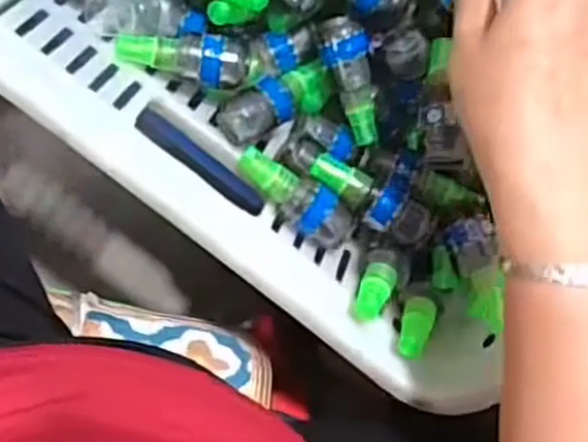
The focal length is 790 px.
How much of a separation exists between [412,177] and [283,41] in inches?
4.44

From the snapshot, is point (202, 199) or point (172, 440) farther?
point (202, 199)

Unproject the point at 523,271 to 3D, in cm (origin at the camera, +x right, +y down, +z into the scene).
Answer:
(9.8, 2.2, 34.3)

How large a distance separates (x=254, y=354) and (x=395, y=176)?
0.166 m

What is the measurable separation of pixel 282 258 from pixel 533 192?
16.2 cm

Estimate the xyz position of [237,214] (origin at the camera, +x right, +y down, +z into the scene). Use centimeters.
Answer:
(-3.2, -0.4, 45.1)

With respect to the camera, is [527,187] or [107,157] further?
[107,157]

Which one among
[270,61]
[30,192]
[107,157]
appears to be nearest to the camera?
[107,157]

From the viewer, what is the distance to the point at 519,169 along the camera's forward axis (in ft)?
1.114

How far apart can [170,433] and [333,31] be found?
0.845ft

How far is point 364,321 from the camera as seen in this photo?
452 mm

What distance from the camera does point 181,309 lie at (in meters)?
0.777

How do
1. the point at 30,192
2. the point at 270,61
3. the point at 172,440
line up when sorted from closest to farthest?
the point at 172,440 < the point at 270,61 < the point at 30,192

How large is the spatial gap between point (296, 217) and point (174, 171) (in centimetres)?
7.3

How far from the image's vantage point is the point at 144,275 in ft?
2.528

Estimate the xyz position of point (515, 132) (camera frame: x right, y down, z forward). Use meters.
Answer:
(0.094, -0.037, 0.341)

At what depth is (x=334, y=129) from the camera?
502 millimetres

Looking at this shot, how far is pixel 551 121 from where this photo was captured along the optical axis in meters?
0.337

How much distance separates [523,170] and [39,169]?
0.534m

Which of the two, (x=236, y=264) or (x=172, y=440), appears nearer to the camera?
(x=172, y=440)

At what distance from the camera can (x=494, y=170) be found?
347 millimetres

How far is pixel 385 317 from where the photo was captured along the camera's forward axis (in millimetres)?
471

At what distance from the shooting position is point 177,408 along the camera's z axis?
0.352m
